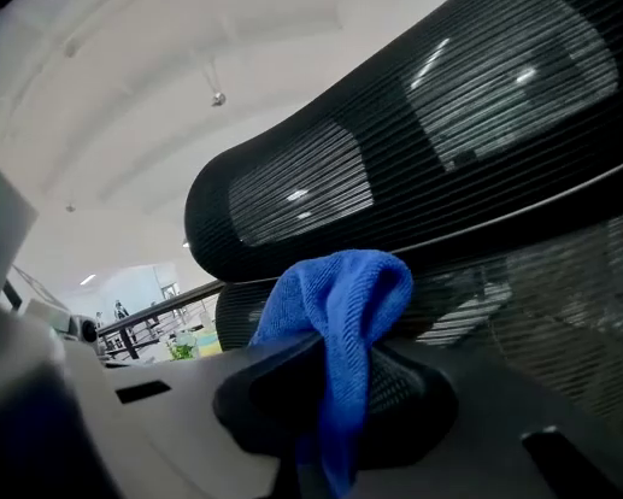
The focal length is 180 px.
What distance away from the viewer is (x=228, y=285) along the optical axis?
0.221 metres

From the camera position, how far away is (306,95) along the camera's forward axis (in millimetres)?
2861

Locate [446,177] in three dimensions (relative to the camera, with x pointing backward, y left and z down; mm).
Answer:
(-69, -63, -34)

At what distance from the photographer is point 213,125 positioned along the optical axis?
9.383ft

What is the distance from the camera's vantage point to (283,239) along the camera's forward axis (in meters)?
0.139

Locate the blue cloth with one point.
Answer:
(341, 298)

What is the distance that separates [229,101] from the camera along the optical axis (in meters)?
2.485

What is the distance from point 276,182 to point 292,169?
0.056ft

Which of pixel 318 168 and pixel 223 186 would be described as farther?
pixel 223 186

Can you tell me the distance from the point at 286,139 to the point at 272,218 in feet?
0.217

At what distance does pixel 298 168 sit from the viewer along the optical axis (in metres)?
0.128

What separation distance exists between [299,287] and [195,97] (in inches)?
142.02

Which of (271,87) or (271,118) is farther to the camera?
(271,118)

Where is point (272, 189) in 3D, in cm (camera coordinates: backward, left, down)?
(-14.1, 3.1, -4.7)

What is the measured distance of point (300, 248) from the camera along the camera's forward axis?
13.3cm

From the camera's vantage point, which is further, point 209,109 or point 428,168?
point 209,109

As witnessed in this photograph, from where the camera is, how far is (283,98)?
9.130 feet

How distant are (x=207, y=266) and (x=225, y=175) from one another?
8.7 cm
